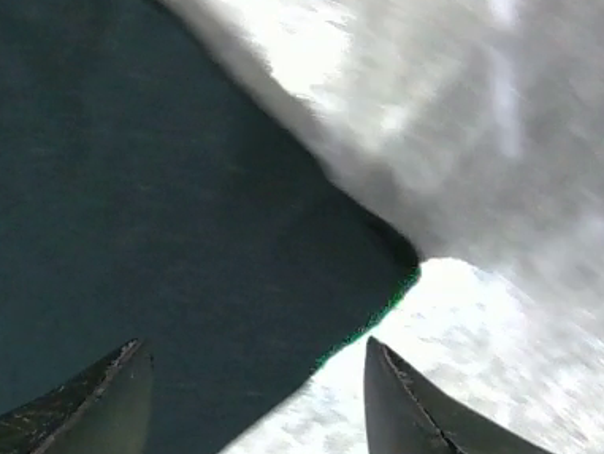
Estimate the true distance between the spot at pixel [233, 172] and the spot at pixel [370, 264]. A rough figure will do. About 2 in.
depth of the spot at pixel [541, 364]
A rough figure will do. About 7 in.
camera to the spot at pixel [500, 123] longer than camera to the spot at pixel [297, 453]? No.
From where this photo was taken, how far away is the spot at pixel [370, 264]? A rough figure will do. About 7 in.
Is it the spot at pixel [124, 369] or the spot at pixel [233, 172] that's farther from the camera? The spot at pixel [233, 172].
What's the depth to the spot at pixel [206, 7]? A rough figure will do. About 7 in.
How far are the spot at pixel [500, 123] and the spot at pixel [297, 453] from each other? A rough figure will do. About 5 in.
